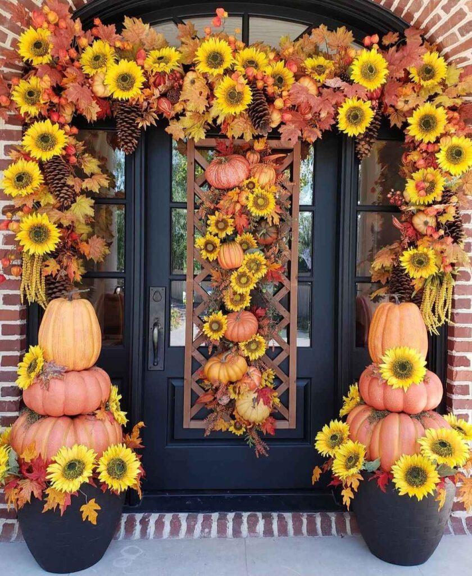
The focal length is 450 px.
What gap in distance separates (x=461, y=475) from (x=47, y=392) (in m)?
1.96

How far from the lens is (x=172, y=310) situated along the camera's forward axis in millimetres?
2664

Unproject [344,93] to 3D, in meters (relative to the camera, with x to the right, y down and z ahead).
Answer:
(0.55, -0.99, 2.29)

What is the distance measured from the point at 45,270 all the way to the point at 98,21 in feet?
4.11

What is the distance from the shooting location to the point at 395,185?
2.68 metres

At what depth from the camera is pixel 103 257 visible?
2549mm

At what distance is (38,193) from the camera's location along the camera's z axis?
225cm

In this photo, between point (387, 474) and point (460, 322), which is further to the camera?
point (460, 322)

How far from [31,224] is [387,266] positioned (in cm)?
187

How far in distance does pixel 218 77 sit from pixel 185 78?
0.18 metres

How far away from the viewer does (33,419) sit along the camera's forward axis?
2121mm

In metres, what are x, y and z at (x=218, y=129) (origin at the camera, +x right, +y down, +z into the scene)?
(-0.10, -0.92, 2.60)

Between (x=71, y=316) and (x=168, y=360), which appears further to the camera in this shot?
(x=168, y=360)

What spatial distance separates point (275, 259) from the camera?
2.59m

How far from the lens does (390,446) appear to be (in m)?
2.11

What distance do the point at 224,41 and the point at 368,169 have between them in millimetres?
1084

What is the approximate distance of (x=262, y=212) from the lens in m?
2.44

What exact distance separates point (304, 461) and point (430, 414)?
83cm

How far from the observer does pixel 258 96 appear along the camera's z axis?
229 cm

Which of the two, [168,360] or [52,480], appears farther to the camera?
[168,360]

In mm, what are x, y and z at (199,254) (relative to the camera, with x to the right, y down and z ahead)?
(-214, -195, 2621)
